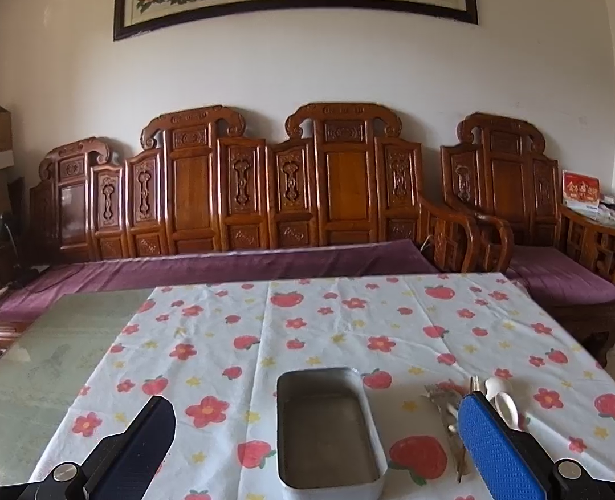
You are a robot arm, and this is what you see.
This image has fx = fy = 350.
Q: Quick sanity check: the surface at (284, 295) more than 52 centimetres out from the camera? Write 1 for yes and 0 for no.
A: 1
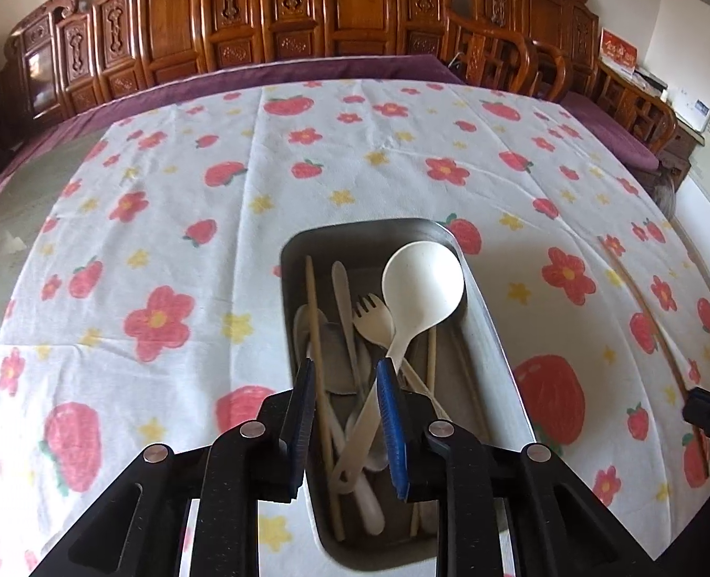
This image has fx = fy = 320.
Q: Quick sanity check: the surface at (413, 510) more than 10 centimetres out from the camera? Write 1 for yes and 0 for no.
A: 1
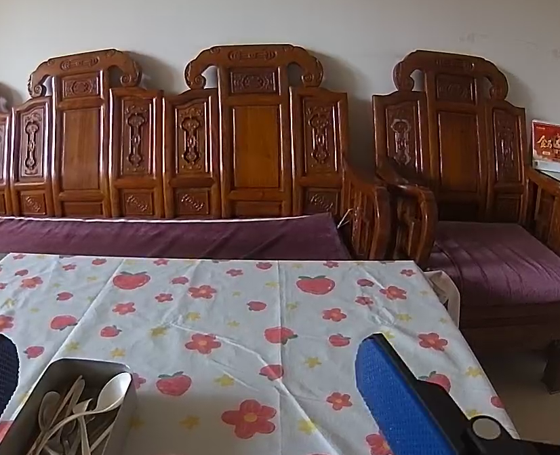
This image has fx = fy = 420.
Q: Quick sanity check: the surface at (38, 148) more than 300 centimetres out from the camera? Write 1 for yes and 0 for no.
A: 0
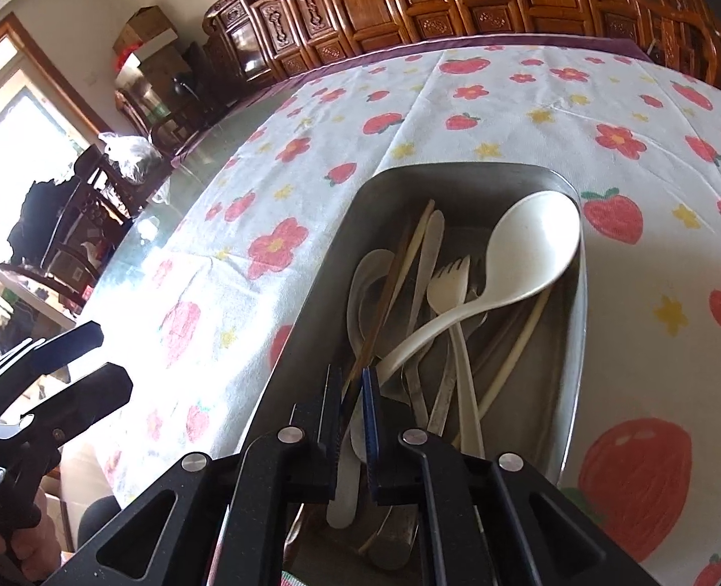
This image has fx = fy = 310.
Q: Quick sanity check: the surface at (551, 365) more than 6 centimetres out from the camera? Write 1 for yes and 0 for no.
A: 1
